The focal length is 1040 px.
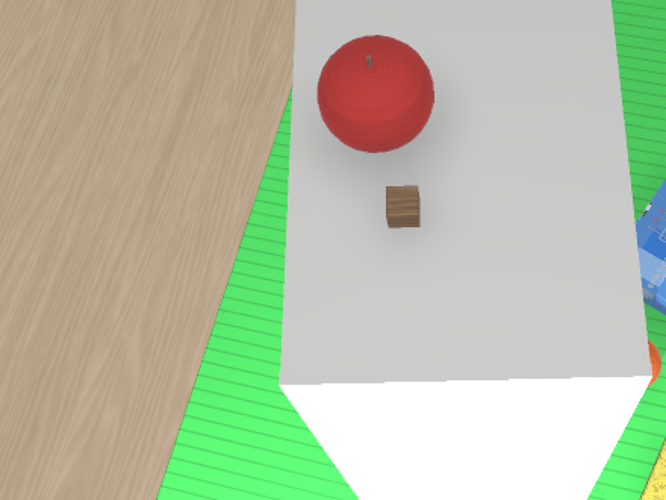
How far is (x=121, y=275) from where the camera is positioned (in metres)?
2.412

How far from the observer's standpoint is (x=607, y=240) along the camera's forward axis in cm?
68.8

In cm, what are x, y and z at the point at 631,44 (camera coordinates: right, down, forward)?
(42.9, -29.4, 146.5)

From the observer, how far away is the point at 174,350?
232.4 centimetres

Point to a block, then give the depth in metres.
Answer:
(403, 206), 0.694 metres

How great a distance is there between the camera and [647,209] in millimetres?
1320

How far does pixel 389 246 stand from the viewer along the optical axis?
0.708 m

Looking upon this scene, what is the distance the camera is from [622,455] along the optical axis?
4.115ft

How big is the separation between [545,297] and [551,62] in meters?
0.181

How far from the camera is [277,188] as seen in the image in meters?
1.455

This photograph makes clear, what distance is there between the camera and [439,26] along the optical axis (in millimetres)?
770

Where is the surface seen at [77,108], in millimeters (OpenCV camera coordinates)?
(-630, -351, 2601)
